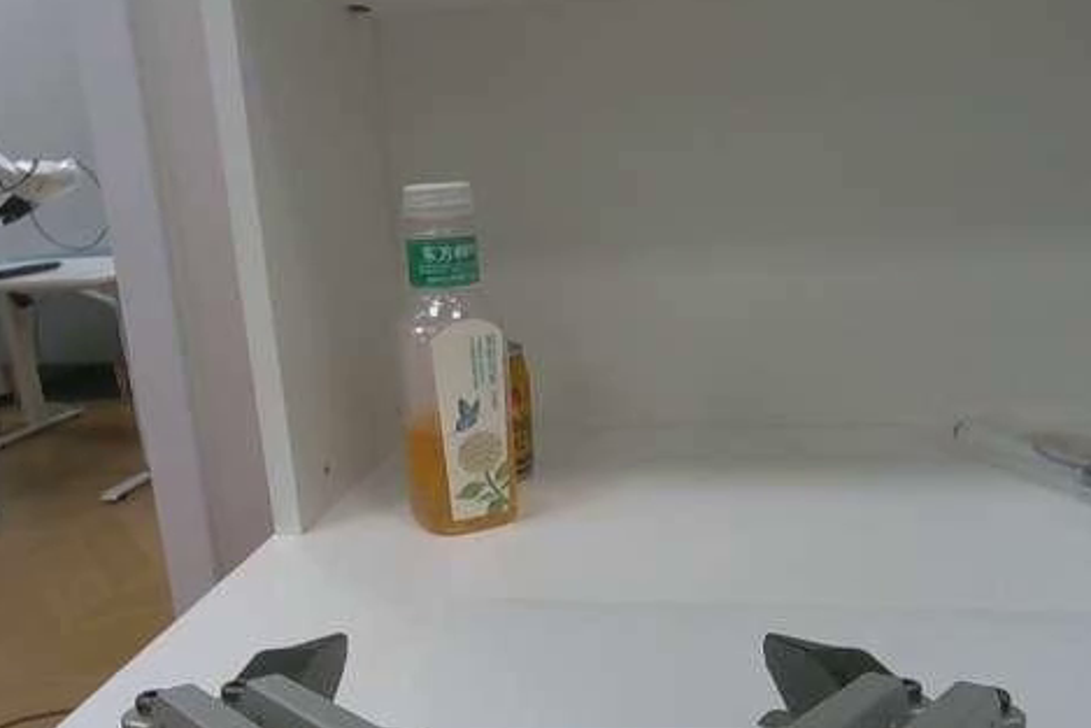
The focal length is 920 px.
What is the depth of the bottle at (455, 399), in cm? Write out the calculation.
Physical size ≈ 20.1 cm
Opposite edges: (439, 185), (466, 531)
Apparent size = sqrt((466 - 439)^2 + (531 - 185)^2) = 347 px
Depth = focal length * physical size / apparent size = 920 * 20.1 / 347 = 53.3 cm
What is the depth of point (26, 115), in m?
4.60
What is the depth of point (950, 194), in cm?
65.6
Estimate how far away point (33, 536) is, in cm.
274.7
